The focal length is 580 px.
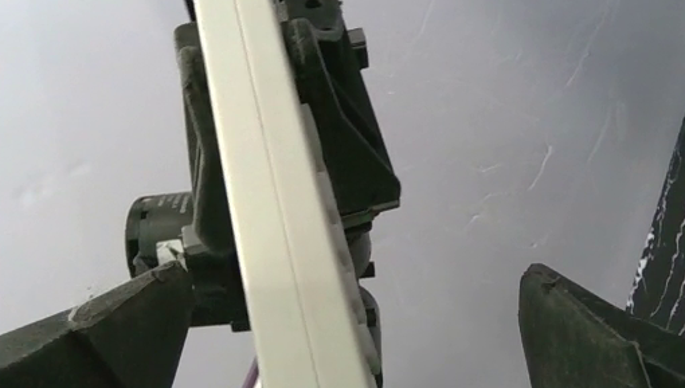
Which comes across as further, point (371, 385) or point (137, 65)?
point (137, 65)

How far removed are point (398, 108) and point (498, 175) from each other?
14.4cm

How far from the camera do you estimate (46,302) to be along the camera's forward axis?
69.4 centimetres

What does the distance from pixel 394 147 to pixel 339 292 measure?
581mm

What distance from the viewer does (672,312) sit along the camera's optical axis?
59.3 centimetres

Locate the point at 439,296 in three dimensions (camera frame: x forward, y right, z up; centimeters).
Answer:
(70.0, 11.9, -12.4)

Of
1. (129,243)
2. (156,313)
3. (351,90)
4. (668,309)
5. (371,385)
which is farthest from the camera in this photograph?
(668,309)

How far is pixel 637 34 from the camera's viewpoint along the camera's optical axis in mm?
671

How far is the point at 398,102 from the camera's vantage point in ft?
2.22

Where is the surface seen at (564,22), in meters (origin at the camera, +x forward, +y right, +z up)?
(0.669, 0.261, 0.201)

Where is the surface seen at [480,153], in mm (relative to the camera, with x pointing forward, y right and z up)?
(683, 164, 48)

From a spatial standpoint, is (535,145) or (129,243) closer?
(129,243)

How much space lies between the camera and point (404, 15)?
0.67 m

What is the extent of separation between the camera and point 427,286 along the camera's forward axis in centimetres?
69.9

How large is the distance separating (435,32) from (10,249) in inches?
21.54

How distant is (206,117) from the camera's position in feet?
0.48

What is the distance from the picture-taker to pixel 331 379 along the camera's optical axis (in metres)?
0.10

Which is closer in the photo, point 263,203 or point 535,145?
point 263,203

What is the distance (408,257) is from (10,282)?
46.3cm

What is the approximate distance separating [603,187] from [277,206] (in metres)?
0.66

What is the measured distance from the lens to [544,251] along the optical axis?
696 mm

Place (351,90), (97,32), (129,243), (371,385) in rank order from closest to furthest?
(371,385) < (351,90) < (129,243) < (97,32)

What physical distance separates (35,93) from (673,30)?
74.0cm
